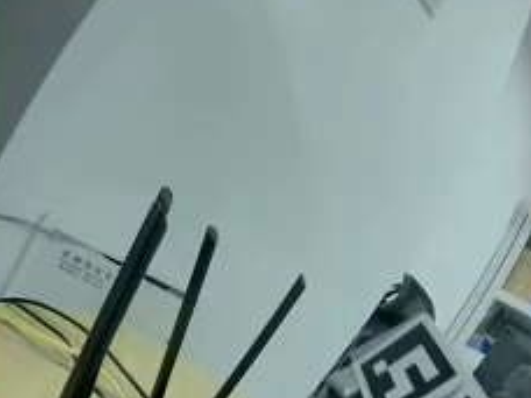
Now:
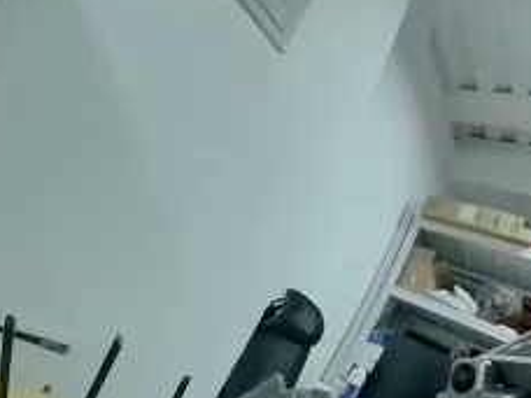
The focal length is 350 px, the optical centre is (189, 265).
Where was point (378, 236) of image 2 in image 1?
[492, 232]
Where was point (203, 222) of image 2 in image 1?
[346, 184]
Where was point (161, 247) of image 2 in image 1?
[303, 205]
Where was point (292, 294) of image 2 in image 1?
[408, 280]
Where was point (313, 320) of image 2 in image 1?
[423, 311]
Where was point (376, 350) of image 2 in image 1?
[474, 355]
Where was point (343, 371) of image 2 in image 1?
hidden
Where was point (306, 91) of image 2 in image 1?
[450, 61]
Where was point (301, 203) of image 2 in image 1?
[437, 179]
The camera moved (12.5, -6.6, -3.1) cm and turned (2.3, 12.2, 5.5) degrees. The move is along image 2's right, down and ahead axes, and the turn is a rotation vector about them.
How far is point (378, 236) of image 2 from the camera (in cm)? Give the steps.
Match in image 1: (492, 232)
Lens distortion: too large to triangulate
Depth ~ 175.4 cm
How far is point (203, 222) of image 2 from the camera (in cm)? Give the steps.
Match in image 1: (346, 184)
Lens distortion: too large to triangulate
Depth ~ 77.1 cm
